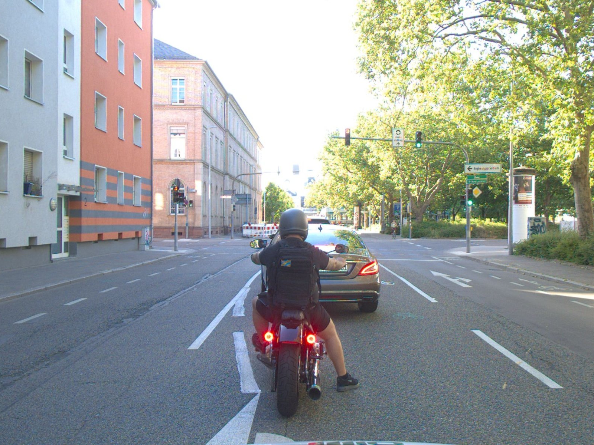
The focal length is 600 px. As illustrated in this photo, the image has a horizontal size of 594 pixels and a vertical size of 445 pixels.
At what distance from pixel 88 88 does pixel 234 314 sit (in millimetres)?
15699

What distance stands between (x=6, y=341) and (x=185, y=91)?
139 feet

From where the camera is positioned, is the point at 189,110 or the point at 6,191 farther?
the point at 189,110

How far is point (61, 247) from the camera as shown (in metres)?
21.6

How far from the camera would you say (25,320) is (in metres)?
9.88

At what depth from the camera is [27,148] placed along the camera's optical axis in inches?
707

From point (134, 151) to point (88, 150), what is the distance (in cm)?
586

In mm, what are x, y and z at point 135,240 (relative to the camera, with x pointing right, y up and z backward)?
(-7809, -840, -29381)

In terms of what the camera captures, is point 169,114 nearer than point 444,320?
No

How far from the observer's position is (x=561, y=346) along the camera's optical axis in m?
7.46

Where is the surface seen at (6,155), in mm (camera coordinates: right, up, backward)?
(-8001, 1759, -16932)

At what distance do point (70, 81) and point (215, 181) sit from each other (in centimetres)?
3428

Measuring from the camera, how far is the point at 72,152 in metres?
21.6

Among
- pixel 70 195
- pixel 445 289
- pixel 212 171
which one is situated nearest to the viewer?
pixel 445 289

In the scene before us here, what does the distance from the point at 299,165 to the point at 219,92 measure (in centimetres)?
1151

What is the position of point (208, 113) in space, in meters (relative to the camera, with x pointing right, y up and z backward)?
(-7.42, 8.78, -50.88)

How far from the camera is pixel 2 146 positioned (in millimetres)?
16925

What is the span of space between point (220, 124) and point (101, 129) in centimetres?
3428

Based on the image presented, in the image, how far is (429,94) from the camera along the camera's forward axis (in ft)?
88.5

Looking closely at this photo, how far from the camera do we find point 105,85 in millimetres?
24638

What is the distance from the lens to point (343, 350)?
5.37 meters

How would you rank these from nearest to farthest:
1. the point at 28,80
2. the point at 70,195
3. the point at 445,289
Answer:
the point at 445,289
the point at 28,80
the point at 70,195

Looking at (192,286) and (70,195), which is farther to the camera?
(70,195)
